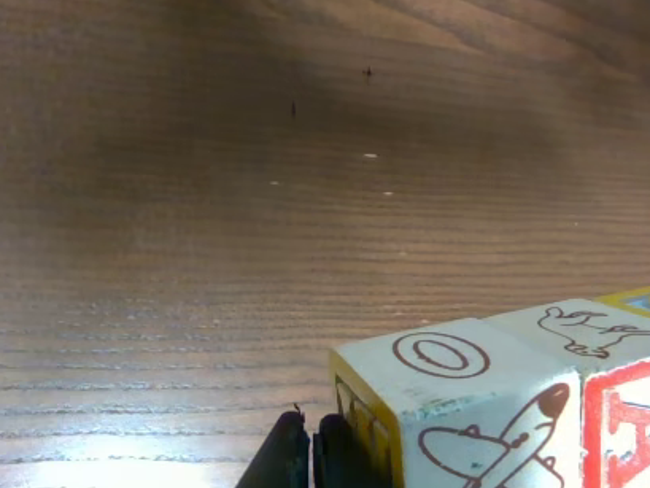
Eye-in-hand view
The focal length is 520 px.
Q1. What depth would a depth sensor at the camera report for the surface at <464, 11>? Reply in plain English.
A1. The camera is 24.2 cm from the surface at <464, 11>.

Q2. How much is the distance from the surface at <464, 11> to the surface at <390, 317>? Reply in plain English.
A2. About 14.5 cm, straight-line.

Q3. Guess how far the surface at <628, 215> is from the lens. Reply in plain English.
A3. It's roughly 27.7 cm from the lens.

Q4. How much distance separates the camera from the surface at <577, 294>? Reply in plain English.
A4. Maybe 26.2 cm.

Q5. The surface at <30, 88> further away than the surface at <390, 317>?
A5. No.

Q6. how much further back is the surface at <199, 124> compared to the surface at <644, 401>
Reply in plain English.
A6. It's 11.0 cm farther away.

